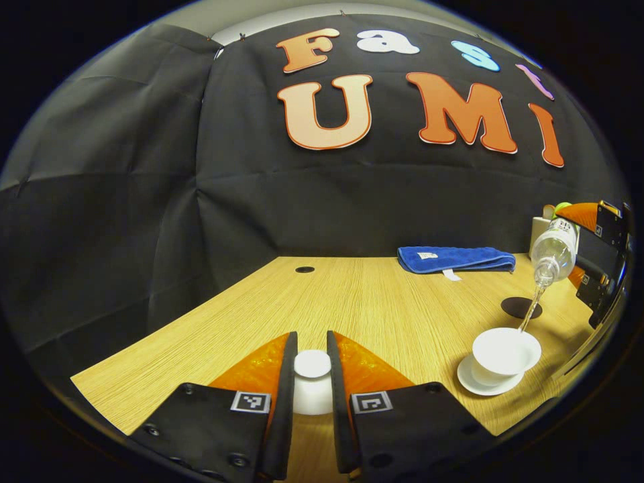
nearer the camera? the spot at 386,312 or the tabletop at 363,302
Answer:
the spot at 386,312
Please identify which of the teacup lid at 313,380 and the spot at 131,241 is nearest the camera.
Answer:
the teacup lid at 313,380
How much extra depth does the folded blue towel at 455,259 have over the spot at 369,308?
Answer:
156 millimetres
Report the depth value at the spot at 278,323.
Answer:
302 millimetres
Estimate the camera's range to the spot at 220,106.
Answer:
568 millimetres
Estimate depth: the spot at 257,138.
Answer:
608 millimetres
